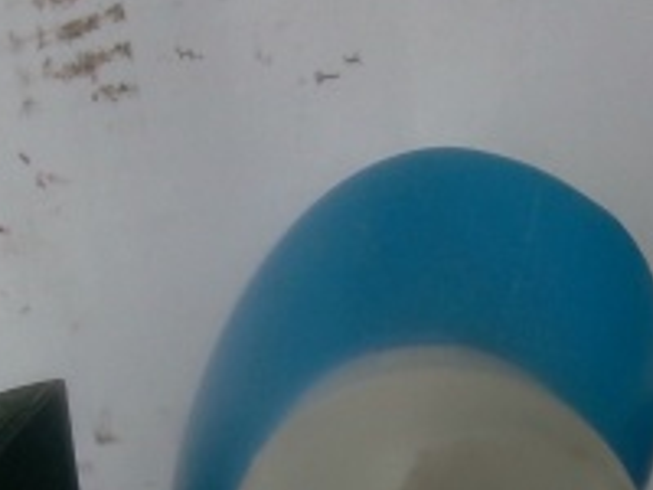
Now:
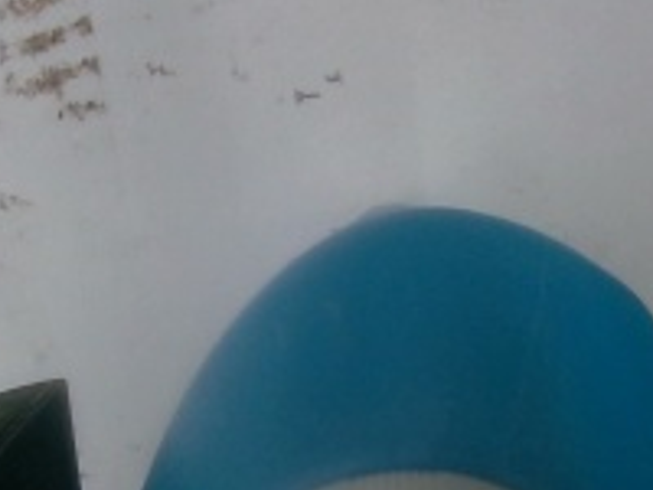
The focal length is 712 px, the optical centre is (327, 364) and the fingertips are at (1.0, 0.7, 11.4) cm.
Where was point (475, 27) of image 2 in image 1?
[487, 11]
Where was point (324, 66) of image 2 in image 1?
[344, 48]
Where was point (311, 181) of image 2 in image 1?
[331, 156]
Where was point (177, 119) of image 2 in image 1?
[204, 99]
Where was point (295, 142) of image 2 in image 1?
[315, 120]
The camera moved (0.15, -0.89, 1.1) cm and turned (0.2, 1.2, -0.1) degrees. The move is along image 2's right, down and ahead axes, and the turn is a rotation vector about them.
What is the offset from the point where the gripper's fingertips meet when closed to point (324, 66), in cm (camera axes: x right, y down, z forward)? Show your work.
Match in image 1: (344, 48)
Lens distortion: small
Corrected for the turn = (344, 48) rotated by (-0.2, -1.2, 0.1) degrees = (330, 51)
Disparity in y = 51 - 66 = -15 px
Pixels from centre = 51 - 364 = -313 px
Depth = (focal length * move down - pixels from centre * move ahead) / disparity = (712 * (-0.89) - (-313) * 1.1) / (-15) = (-633.68 - (-344.3)) / (-15) = -289.38 / (-15) = 19.3 cm
Right of the camera = (x - centre x) * depth / focal length = (324 - 327) * 19.3 / 712 = -0.1 cm
Down from the camera = (y - centre y) * depth / focal length = (66 - 364) * 19.3 / 712 = -8.1 cm
Offset = (right, down, depth) - fingertips = (-0.1, -8.1, 19.3) - (1.0, 0.7, 11.4) = (-1.1, -8.8, 7.9) cm
Would closing now pinch that exact spot? no
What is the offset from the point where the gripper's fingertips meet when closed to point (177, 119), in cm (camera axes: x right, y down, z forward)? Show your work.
Match in image 1: (204, 99)
Lens distortion: small
Corrected for the turn = (204, 99) rotated by (-0.2, -1.2, 0.1) degrees = (189, 101)
Disparity in y = 101 - 119 = -18 px
Pixels from centre = 101 - 364 = -263 px
Depth = (focal length * move down - pixels from centre * move ahead) / disparity = (712 * (-0.89) - (-263) * 1.1) / (-18) = (-633.68 - (-289.3)) / (-18) = -344.38 / (-18) = 19.1 cm
Right of the camera = (x - centre x) * depth / focal length = (177 - 327) * 19.1 / 712 = -4.0 cm
Down from the camera = (y - centre y) * depth / focal length = (119 - 364) * 19.1 / 712 = -6.6 cm
Offset = (right, down, depth) - fingertips = (-4.0, -6.6, 19.1) - (1.0, 0.7, 11.4) = (-5.0, -7.3, 7.7) cm
Would closing now pinch that exact spot? no
